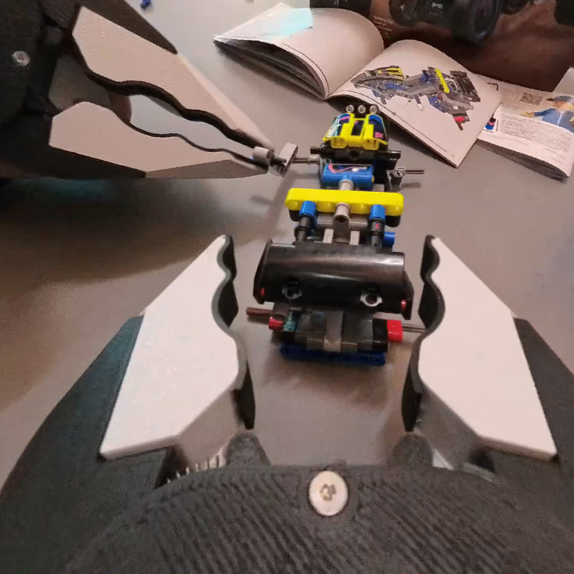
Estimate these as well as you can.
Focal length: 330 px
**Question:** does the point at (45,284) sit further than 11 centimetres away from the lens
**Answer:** yes

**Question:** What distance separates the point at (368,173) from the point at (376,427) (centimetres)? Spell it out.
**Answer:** thirteen centimetres

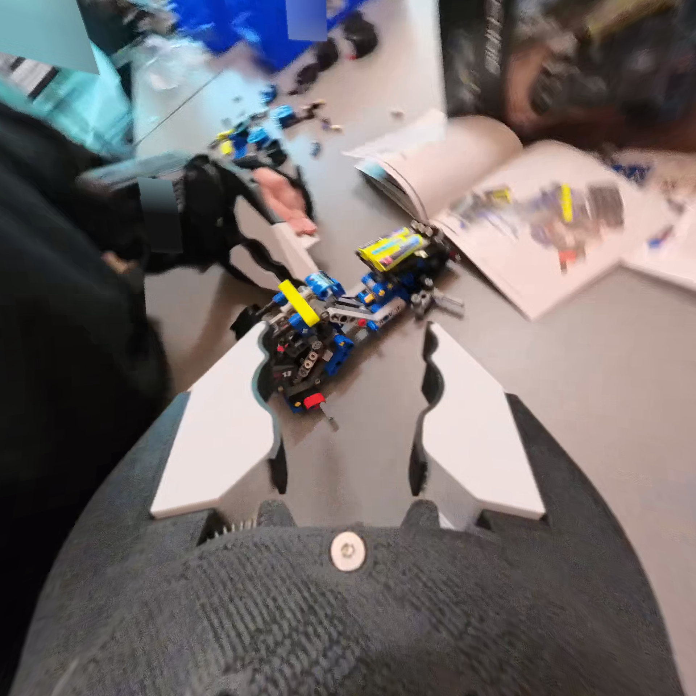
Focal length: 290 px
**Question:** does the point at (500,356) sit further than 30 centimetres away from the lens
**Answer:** no

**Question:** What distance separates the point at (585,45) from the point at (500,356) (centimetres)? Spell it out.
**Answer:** twenty centimetres

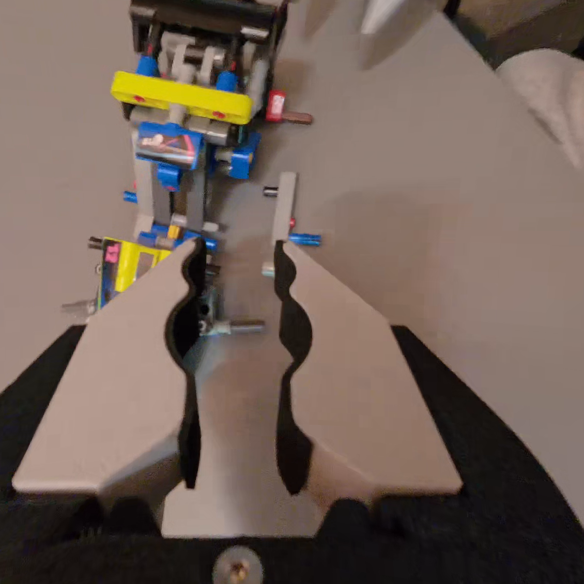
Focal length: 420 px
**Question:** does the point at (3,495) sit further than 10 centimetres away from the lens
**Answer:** no

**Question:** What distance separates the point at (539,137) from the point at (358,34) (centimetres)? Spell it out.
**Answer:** eleven centimetres

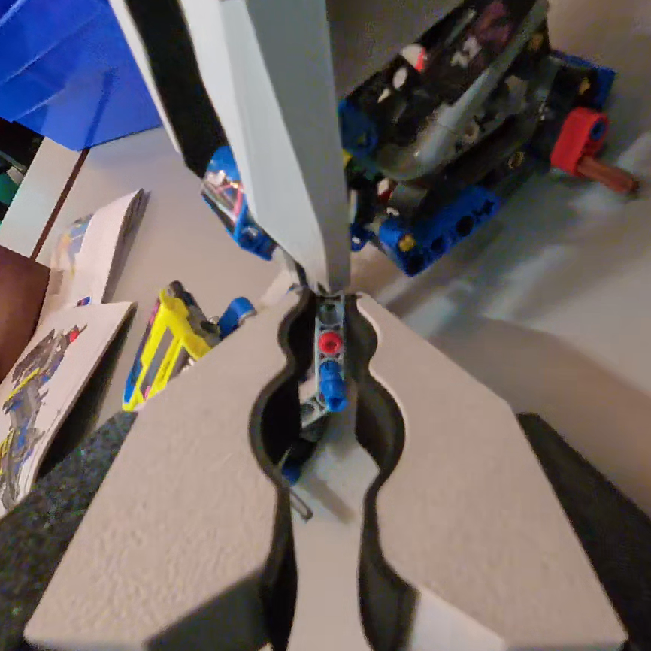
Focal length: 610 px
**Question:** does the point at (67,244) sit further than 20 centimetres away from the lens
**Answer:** yes

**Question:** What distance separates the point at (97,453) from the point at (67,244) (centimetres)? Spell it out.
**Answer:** thirty-six centimetres

